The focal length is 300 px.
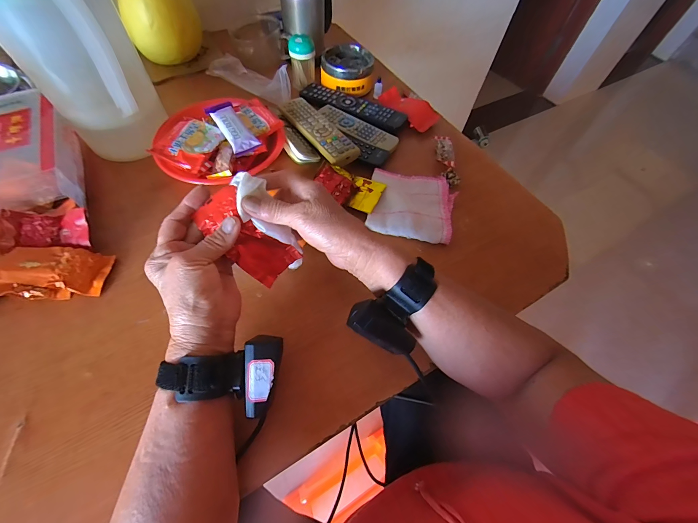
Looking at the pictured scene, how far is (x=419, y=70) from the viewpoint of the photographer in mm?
1208

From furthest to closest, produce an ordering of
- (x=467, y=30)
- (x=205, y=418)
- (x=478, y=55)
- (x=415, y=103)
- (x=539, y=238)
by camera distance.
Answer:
1. (x=478, y=55)
2. (x=467, y=30)
3. (x=415, y=103)
4. (x=539, y=238)
5. (x=205, y=418)

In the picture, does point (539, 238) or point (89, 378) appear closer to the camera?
point (89, 378)

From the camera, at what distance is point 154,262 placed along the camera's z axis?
277mm

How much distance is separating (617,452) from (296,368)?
27.8 cm

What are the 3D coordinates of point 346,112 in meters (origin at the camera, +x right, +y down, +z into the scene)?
(-0.005, -0.271, 0.544)

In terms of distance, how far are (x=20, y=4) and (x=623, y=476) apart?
0.66m

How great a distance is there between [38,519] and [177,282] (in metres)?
0.24

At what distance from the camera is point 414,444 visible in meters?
0.43

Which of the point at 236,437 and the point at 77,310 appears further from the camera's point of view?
the point at 77,310

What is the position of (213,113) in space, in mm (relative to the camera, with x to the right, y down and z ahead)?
(-204, -225, 453)

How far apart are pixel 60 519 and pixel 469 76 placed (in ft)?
5.42

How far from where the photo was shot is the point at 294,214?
0.29 m

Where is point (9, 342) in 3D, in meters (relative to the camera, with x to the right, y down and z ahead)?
(-0.374, 0.090, 0.330)

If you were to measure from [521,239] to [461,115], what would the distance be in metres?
1.28

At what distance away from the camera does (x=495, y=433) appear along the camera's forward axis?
0.37 meters

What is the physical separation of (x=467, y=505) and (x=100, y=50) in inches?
22.77

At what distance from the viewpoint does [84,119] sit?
0.42 metres

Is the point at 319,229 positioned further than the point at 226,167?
No

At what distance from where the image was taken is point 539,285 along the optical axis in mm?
405

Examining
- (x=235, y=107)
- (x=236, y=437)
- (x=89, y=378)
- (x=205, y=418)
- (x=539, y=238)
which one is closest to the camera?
(x=205, y=418)

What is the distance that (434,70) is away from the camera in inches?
48.13

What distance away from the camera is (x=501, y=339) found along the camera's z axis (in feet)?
0.95
